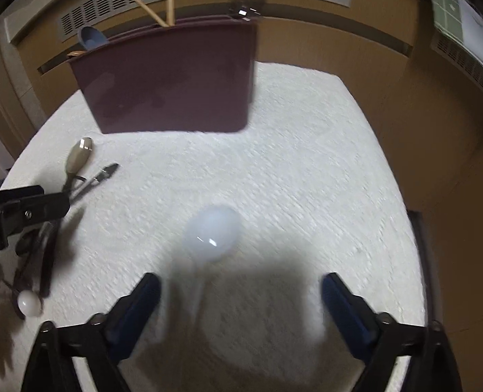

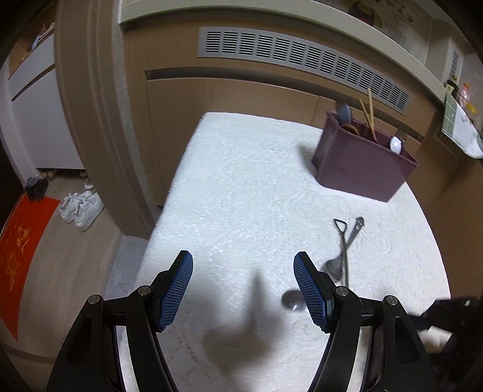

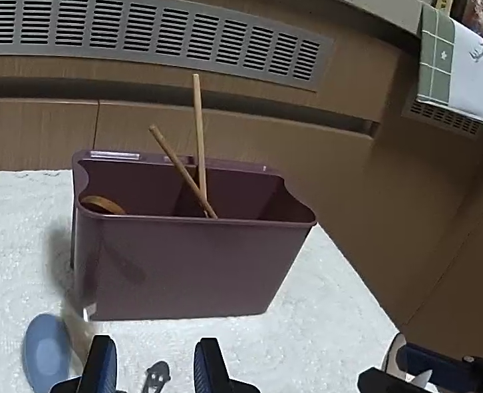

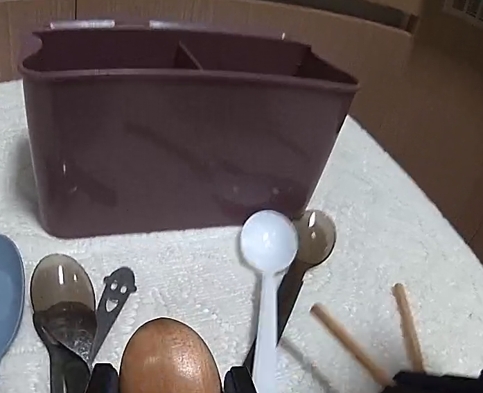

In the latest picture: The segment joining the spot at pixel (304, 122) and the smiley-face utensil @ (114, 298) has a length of 144 mm.
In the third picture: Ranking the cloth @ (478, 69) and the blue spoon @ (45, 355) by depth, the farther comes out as the cloth.
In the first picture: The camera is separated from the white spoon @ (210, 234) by 130 mm.
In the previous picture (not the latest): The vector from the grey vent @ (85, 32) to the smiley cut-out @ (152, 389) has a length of 356 mm.
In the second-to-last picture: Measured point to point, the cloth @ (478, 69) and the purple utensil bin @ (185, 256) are 628 mm apart.
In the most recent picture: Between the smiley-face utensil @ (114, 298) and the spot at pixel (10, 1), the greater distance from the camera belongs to the spot at pixel (10, 1).
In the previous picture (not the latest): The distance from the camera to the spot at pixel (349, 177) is 686 mm.
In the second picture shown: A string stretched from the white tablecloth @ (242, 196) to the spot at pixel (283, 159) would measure 124 mm.
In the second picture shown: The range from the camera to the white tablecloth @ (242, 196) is 248 mm.
